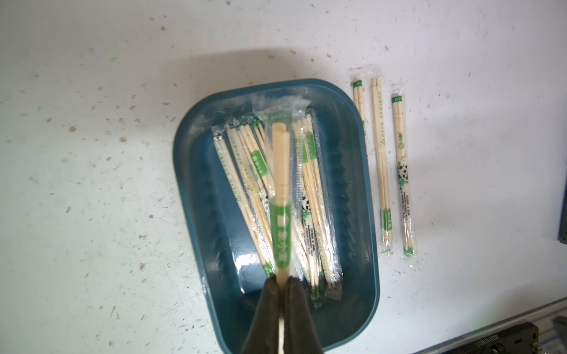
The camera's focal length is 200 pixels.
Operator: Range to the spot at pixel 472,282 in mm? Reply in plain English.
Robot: Looking through the camera, the spot at pixel 472,282 is about 307 mm away.
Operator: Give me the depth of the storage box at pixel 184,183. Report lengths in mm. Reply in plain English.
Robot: From the lens, the storage box at pixel 184,183 is about 158 mm away.
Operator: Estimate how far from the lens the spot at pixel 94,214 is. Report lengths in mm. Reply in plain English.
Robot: The distance between the camera and the spot at pixel 94,214 comes out to 208 mm.
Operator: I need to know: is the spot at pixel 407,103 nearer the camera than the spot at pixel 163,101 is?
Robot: No
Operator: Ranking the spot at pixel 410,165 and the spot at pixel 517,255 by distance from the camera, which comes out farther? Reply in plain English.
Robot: Comparing how far the spot at pixel 410,165 and the spot at pixel 517,255 are from the camera, the farther is the spot at pixel 517,255.
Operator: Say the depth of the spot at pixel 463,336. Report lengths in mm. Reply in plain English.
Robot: Relative to the camera, the spot at pixel 463,336 sits at a depth of 318 mm.
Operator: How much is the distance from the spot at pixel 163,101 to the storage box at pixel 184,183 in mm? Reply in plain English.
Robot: The distance of the spot at pixel 163,101 from the storage box at pixel 184,183 is about 104 mm.
